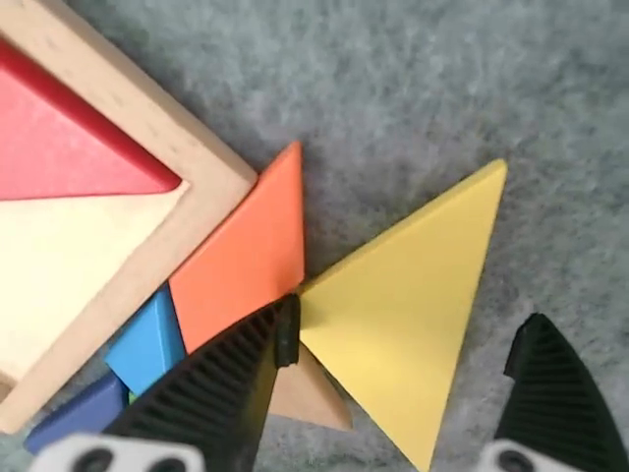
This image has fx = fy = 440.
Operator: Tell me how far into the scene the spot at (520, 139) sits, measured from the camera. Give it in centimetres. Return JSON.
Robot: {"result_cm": 9.9}
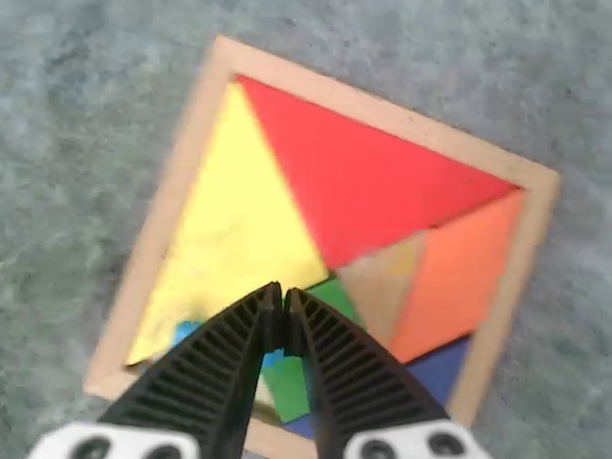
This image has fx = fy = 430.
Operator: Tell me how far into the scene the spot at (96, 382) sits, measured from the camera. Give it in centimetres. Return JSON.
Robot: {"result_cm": 13.9}
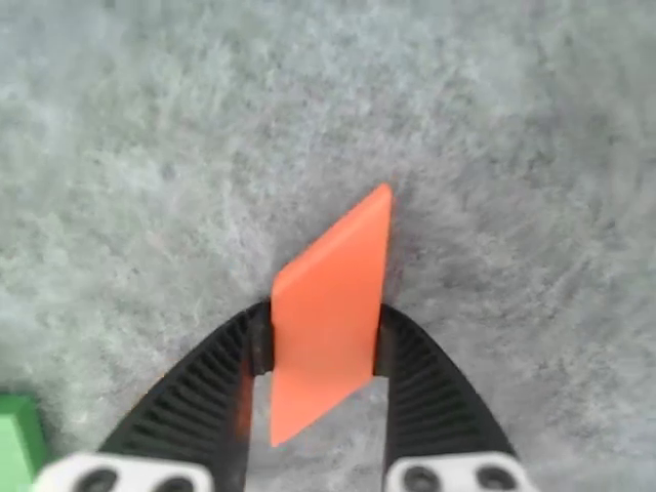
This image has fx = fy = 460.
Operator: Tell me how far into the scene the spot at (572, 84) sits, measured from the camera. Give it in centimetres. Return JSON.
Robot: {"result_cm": 9.5}
